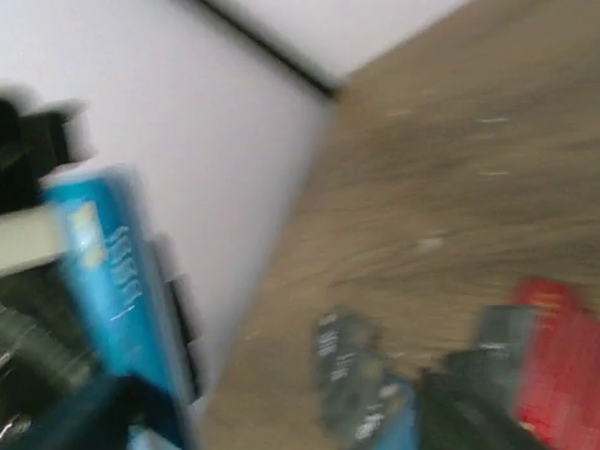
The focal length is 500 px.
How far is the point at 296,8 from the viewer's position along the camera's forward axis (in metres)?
0.808

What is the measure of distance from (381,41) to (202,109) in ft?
1.035

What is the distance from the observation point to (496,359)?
35.8cm

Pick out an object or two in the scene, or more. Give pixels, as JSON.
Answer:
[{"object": "card", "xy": [109, 289]}]

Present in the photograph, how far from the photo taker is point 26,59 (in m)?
0.694

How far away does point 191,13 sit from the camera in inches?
33.03

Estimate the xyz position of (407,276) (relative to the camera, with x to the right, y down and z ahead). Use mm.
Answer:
(105, 51, 497)

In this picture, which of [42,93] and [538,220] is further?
[42,93]

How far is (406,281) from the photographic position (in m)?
0.494

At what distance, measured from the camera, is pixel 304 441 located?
49.8 centimetres

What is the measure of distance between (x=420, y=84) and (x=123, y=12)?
1.581ft

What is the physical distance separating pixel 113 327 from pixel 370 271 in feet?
1.539

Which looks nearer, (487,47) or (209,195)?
(487,47)

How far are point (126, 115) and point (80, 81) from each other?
3.22 inches

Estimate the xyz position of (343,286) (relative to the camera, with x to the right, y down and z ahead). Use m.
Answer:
(0.050, 0.072, 0.582)

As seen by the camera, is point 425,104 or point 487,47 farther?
point 425,104

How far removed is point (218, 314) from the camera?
80.5cm

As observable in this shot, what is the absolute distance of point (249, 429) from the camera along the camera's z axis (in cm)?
59.2
